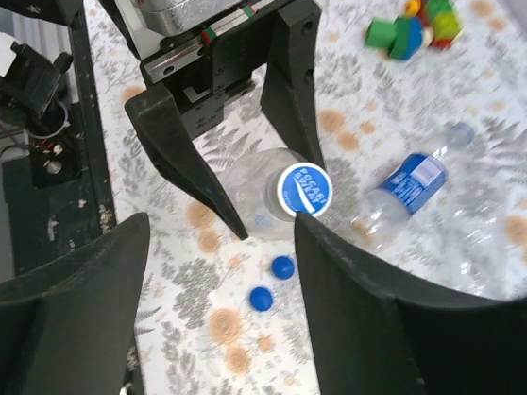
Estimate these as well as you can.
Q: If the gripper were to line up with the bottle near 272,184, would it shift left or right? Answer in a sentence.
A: From the hand's current position, the bottle near 272,184 is to the right.
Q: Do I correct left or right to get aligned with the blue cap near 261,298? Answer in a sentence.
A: Compared with the jaws, the blue cap near 261,298 is off to the right.
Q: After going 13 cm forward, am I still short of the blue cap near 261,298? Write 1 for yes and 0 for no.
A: 0
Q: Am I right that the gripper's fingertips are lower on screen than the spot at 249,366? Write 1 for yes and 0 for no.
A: 0.
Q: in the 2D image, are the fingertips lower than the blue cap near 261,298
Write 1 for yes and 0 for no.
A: 0.
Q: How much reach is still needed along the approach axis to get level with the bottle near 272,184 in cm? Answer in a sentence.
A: The axial distance from the jaws to the bottle near 272,184 is 4.1 cm.
